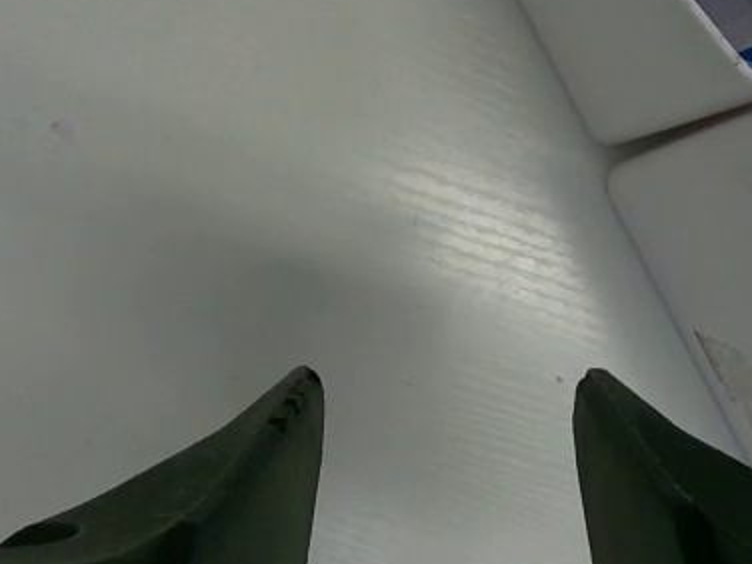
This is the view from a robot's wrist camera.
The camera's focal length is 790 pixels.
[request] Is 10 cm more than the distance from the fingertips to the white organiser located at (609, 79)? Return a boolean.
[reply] False
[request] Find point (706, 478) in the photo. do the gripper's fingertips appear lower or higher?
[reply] Higher
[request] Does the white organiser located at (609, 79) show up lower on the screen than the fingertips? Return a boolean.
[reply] False
